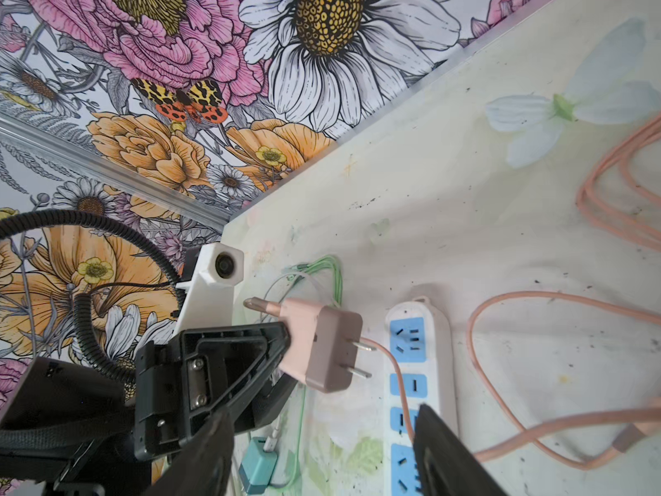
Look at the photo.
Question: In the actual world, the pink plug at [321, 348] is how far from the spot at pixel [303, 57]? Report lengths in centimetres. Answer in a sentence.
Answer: The segment joining the pink plug at [321, 348] and the spot at pixel [303, 57] has a length of 39.1 cm.

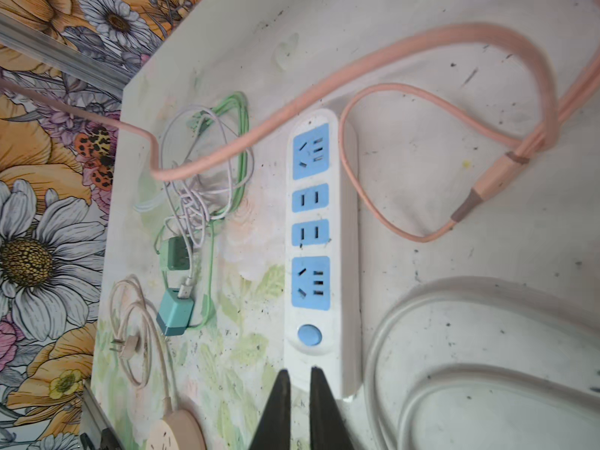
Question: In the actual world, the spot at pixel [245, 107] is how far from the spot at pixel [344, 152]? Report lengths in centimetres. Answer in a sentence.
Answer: The segment joining the spot at pixel [245, 107] and the spot at pixel [344, 152] has a length of 17.5 cm.

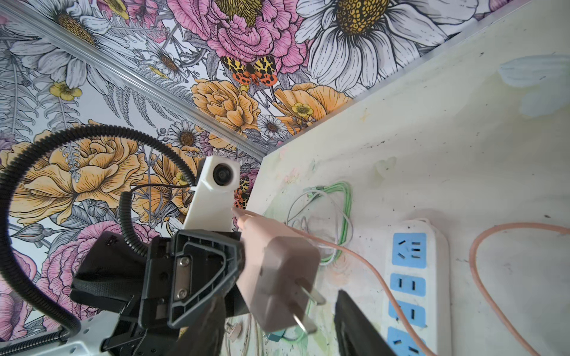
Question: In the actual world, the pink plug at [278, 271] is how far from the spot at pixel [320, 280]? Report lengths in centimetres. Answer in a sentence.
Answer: The segment joining the pink plug at [278, 271] and the spot at pixel [320, 280] has a length of 27.8 cm.

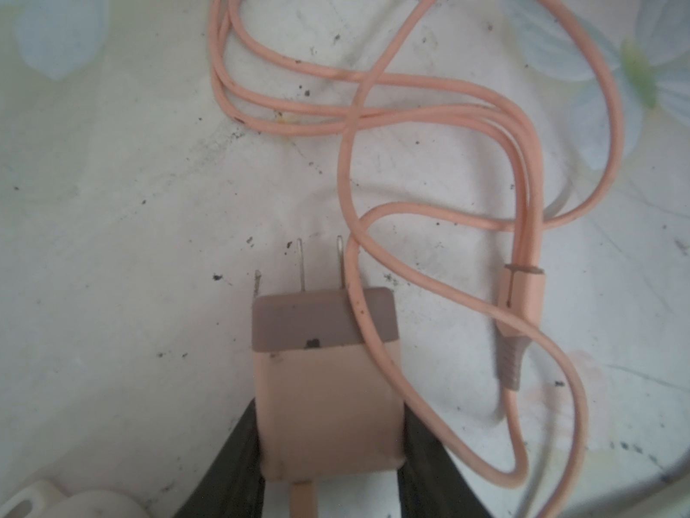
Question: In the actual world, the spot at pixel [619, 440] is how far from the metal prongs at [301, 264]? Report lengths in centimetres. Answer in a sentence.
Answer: The segment joining the spot at pixel [619, 440] and the metal prongs at [301, 264] has a length of 13.3 cm.

